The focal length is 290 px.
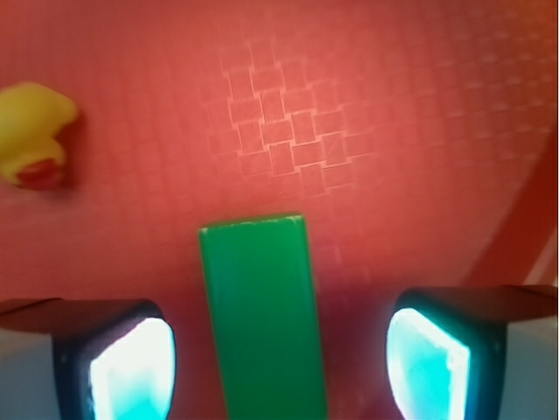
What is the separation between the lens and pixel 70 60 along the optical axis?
0.093m

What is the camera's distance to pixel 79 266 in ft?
0.325

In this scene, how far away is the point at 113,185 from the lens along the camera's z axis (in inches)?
3.80

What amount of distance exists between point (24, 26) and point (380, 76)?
0.421 ft

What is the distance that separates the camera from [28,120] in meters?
0.078

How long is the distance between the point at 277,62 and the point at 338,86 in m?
0.022

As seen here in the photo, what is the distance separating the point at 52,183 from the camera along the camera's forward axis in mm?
87

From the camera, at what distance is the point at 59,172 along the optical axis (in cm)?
8.8

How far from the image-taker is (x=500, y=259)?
98 mm

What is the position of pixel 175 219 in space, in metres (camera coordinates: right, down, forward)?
(-0.031, 0.002, 0.098)

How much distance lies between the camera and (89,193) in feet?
0.317

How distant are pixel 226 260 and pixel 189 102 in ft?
0.178

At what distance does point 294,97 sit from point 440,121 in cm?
5.1

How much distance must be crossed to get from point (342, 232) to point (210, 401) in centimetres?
8.0

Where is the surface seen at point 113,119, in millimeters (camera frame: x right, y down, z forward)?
(-51, -32, 95)

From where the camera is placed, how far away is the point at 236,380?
81 millimetres

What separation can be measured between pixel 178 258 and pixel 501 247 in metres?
0.116

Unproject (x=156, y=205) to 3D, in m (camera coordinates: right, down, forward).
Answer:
(-0.037, -0.003, 0.098)
